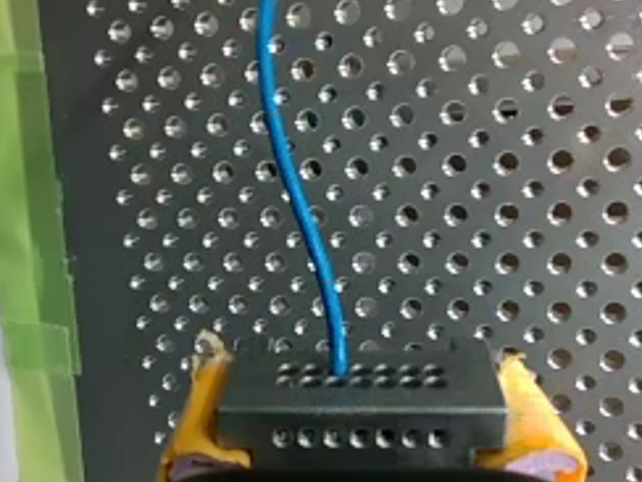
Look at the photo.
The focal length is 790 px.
> If you measured straight from the black connector at 361,404 to pixel 198,180 with a ruler, what would you get?
about 9.9 inches
> camera to the black connector at 361,404 distance pls
about 4.3 inches
> Please report the distance between the lens and pixel 248,177.
about 13.4 inches
> Say whether pixel 480,269 is located less than 25 inches from the camera that shot this. Reply YES or NO.
YES
> Distance from camera to pixel 1,454 minus distance to pixel 545,264: what is it?
about 4.5 inches
> How far off is pixel 480,269 from pixel 545,264?
about 1.0 inches
> How much is the distance from pixel 517,214 to pixel 248,177?
about 4.5 inches
